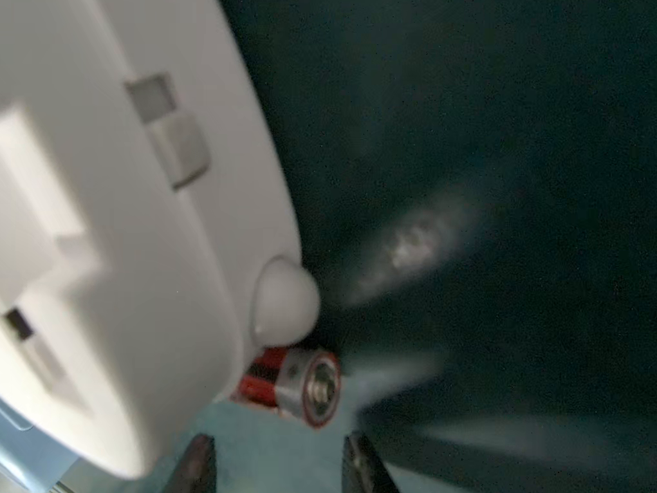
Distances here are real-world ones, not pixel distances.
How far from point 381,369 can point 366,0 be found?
0.06m

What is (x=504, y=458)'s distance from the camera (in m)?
0.09

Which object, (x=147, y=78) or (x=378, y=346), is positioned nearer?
(x=147, y=78)

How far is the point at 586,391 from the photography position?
0.07m

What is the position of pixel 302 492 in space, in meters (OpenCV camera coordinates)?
(-0.009, 0.069, 0.137)

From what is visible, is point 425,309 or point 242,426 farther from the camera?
point 242,426

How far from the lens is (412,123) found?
0.06 metres

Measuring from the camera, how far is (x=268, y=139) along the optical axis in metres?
0.07

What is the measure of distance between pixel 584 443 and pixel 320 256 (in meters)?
0.05

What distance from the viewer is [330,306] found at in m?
0.09

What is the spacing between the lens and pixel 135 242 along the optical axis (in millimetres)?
47

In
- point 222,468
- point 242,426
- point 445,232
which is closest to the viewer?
point 445,232

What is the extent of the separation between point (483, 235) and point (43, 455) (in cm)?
20.1

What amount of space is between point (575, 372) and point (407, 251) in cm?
2.8

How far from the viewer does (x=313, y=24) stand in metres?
0.06

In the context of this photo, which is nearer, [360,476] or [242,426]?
[360,476]

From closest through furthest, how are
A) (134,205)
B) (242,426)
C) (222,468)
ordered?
(134,205) → (242,426) → (222,468)

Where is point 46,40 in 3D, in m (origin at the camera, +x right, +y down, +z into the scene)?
(-0.029, -0.020, 0.039)

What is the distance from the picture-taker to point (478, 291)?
0.227 feet

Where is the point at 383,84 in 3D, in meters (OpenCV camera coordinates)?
(0.007, -0.021, 0.059)

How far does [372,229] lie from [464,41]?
0.096ft

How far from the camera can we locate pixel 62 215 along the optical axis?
0.140 feet
